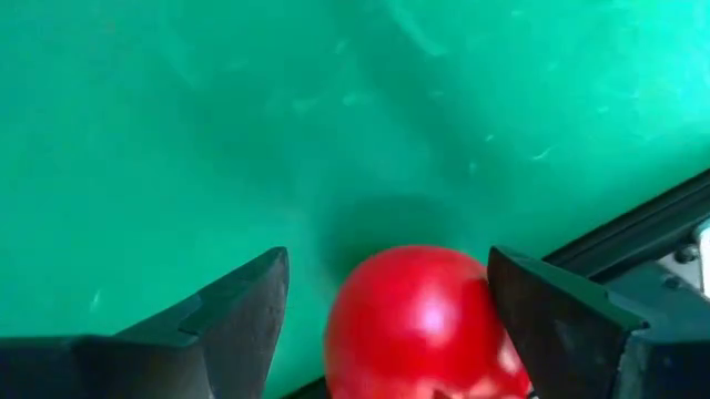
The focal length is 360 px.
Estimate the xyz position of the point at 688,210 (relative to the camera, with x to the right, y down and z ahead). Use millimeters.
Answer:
(138, 5, 150)

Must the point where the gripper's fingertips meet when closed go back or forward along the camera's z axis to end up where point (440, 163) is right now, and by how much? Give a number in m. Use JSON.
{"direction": "forward", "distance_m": 0.024}

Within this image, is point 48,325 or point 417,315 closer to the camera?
point 417,315

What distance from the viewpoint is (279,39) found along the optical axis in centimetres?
10.6

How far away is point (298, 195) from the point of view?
0.432ft

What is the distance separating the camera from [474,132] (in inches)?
5.09

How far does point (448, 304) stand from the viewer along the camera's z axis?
0.10 metres

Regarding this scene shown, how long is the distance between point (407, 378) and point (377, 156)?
72 mm

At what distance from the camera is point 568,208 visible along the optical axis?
5.99 inches

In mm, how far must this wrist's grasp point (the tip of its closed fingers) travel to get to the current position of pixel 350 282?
21

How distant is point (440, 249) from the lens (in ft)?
0.40

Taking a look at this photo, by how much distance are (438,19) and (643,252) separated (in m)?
0.12

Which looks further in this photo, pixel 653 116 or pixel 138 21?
pixel 653 116

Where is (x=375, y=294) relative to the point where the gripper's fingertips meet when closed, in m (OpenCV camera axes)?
(-0.007, 0.011, 0.000)

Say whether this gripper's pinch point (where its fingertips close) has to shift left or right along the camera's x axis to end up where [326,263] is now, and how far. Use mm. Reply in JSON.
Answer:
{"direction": "left", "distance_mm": 26}

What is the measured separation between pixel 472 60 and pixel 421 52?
0.02 m

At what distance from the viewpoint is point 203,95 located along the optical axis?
4.37 inches

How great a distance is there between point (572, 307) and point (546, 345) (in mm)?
14

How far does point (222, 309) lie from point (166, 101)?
0.08 m

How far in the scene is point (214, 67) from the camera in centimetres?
10.7

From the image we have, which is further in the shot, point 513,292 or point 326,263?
point 326,263

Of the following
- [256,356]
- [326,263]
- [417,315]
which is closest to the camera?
[256,356]

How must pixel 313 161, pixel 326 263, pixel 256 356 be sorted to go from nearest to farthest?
1. pixel 256 356
2. pixel 313 161
3. pixel 326 263

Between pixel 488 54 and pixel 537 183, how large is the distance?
2.24 inches

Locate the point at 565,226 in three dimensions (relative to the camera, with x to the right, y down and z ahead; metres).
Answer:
(0.089, 0.012, 0.157)

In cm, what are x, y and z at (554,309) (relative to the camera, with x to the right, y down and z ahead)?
(4.1, 2.4, 7.6)

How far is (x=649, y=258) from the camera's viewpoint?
0.14 metres
